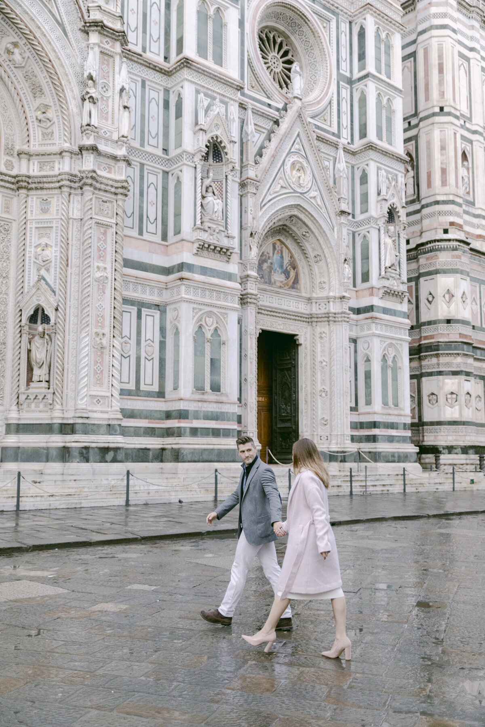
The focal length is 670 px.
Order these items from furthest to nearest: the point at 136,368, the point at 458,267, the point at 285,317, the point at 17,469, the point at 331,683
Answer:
the point at 458,267 → the point at 285,317 → the point at 136,368 → the point at 17,469 → the point at 331,683

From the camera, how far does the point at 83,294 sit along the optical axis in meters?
16.2

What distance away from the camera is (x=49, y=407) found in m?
15.9

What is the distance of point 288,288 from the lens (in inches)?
906

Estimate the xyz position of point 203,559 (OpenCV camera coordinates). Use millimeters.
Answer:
(-460, 2338, 8039)

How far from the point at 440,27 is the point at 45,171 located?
20730 mm

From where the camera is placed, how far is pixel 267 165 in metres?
21.4

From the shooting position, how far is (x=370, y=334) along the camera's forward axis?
937 inches

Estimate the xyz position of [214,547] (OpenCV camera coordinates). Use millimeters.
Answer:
(-381, 2488, 9141)

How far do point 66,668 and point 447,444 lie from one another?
24.5 meters

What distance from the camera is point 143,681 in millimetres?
3867

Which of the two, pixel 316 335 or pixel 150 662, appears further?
pixel 316 335

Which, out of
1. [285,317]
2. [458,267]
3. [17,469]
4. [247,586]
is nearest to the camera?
[247,586]

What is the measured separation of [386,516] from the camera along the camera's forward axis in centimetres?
1280

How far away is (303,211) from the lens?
22594 mm

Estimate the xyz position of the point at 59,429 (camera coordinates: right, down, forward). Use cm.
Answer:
(-426, 154, 1572)

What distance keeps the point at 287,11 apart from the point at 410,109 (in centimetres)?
854

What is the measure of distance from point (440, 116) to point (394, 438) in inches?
570

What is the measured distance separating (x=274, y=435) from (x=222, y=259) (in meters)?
7.11

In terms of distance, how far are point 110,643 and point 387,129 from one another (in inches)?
965

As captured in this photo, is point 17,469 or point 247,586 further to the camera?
point 17,469

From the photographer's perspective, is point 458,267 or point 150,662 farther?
point 458,267

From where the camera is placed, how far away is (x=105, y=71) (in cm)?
1730
